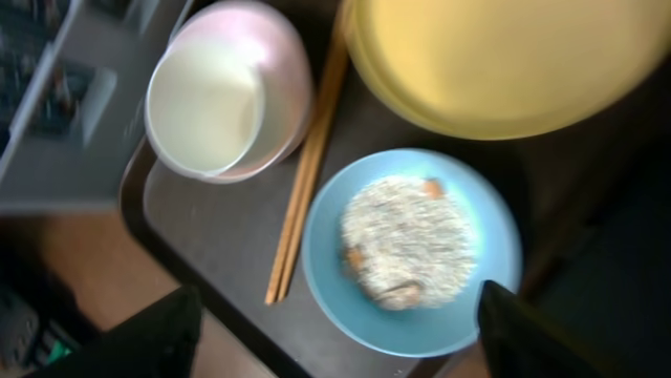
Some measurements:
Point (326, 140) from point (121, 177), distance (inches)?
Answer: approx 7.5in
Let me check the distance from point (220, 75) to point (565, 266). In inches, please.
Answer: Straight line: 9.5in.
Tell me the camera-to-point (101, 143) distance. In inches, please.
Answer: About 10.5in from the camera.
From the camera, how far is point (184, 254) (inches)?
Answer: Somewhere near 11.7in.
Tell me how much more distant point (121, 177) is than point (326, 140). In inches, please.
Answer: I'd say 1.7in.
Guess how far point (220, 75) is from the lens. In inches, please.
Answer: I'd estimate 7.8in.
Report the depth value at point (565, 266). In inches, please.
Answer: It's roughly 8.3in from the lens.
